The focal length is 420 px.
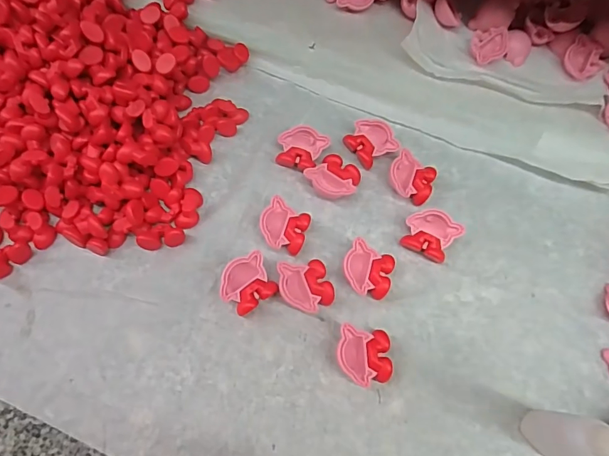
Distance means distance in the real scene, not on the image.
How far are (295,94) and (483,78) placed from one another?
152 mm

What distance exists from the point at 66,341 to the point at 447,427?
24.5cm

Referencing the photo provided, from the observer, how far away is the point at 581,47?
354 millimetres

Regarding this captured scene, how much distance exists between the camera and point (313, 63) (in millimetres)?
356

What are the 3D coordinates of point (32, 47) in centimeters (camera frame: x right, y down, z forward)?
(-19.5, -12.9, 29.4)

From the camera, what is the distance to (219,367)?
0.879 feet

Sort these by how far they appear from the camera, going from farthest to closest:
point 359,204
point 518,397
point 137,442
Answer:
point 359,204 > point 518,397 > point 137,442

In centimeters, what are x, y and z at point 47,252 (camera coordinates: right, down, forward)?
(-18.1, 1.7, 28.9)

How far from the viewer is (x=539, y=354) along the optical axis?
28.5cm

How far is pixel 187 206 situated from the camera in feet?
0.97

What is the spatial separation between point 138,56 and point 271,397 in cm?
25.7

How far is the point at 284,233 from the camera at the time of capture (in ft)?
0.95

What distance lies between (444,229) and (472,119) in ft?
0.34

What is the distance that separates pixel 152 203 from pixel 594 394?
1.047 ft

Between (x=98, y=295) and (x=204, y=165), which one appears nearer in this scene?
(x=98, y=295)

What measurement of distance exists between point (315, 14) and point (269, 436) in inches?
13.14

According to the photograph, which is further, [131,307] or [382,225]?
[382,225]

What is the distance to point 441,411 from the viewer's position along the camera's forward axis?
0.878ft

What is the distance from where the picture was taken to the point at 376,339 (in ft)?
0.88

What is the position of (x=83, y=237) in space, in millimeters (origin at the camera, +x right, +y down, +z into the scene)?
(-150, 7, 280)

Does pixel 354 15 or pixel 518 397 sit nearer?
pixel 518 397

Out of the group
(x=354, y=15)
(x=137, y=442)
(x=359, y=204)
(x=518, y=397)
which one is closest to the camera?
(x=137, y=442)

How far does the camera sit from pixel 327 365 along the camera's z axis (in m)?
0.27
